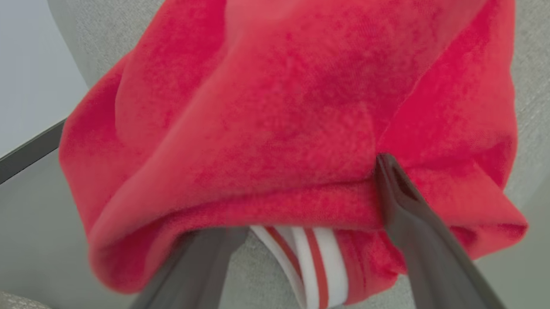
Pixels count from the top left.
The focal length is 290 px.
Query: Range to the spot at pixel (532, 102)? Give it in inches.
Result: Approximately 6.1in.
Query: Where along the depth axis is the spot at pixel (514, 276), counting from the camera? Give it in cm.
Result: Its depth is about 33.8cm.
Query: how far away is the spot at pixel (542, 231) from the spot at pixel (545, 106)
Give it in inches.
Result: About 12.1in, straight-line.
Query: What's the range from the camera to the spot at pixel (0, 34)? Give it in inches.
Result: Looks like 18.5in.
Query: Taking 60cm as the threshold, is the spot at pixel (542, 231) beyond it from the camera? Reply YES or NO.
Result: NO.
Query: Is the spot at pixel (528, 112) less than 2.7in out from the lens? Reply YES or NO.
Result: NO.
